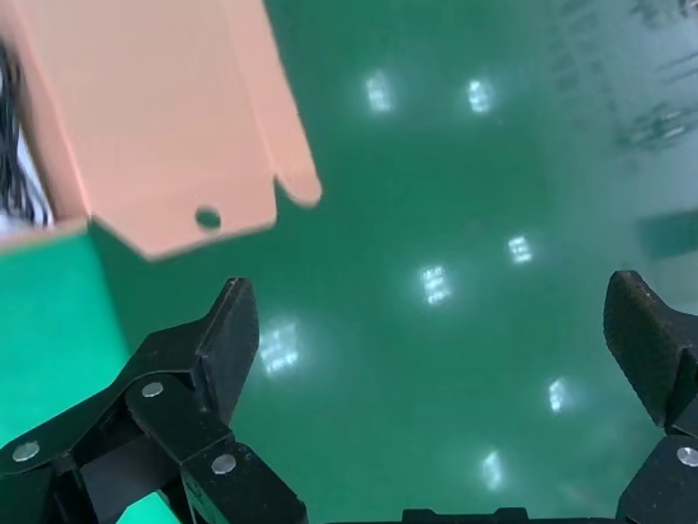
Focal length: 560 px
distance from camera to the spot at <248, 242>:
61 cm.
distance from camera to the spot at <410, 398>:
73 cm.
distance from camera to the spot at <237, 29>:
57 cm.
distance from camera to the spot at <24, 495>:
8 cm.
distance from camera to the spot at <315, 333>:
65 cm.
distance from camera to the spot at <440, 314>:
83 cm.
